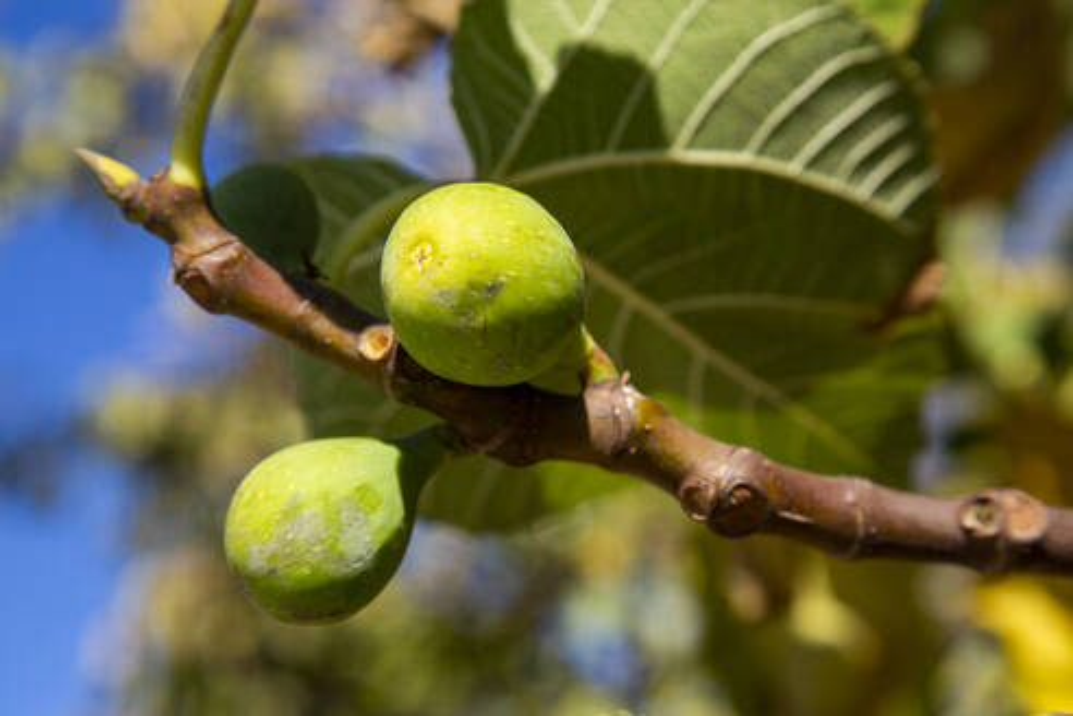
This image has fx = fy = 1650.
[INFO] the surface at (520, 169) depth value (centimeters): 44.7
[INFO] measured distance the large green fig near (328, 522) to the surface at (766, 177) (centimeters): 19.1
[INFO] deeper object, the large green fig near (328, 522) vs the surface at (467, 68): surface at (467, 68)
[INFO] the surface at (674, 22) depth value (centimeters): 42.4
